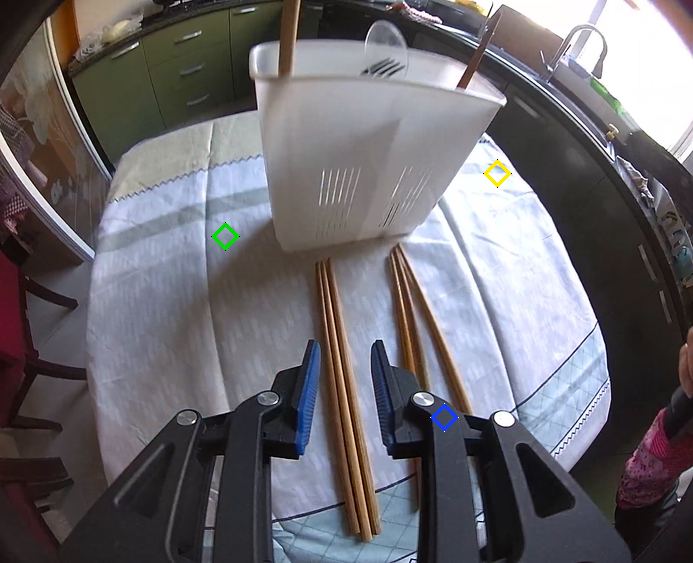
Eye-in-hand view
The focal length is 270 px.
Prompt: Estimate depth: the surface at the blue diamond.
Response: The depth is 0.067 m.

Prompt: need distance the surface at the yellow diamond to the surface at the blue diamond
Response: ~0.383 m

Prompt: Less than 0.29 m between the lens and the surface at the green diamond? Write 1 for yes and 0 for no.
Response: 1

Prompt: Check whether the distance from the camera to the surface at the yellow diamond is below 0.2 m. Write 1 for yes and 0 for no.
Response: 0

